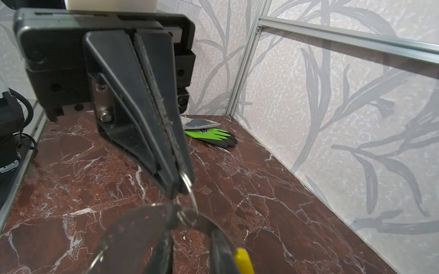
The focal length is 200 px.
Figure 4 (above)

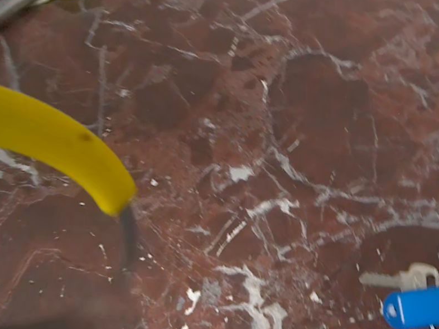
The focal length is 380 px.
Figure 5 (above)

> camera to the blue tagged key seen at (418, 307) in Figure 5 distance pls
About 225 millimeters from the camera.
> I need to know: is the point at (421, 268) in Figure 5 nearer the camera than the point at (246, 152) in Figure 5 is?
yep
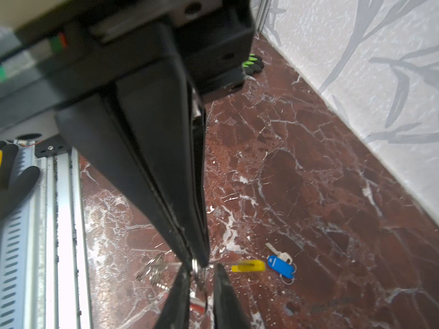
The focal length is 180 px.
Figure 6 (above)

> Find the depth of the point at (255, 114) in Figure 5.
It's 362 millimeters away.
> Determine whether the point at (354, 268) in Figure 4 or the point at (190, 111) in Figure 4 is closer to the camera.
Closer: the point at (354, 268) in Figure 4
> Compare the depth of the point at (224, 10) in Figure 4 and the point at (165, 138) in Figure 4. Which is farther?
The more distant is the point at (224, 10) in Figure 4.
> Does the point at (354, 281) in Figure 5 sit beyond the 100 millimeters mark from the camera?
yep
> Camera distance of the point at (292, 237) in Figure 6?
Around 389 millimeters.
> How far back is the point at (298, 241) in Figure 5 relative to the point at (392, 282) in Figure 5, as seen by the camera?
41 millimeters, approximately.
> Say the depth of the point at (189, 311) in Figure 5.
284 millimeters, roughly.
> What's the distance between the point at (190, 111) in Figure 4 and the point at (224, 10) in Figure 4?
Approximately 408 millimeters.
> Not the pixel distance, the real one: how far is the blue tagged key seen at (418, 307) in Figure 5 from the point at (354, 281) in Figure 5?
Around 45 millimeters, point to point.
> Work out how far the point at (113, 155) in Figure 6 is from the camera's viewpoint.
Looks like 60 millimeters.
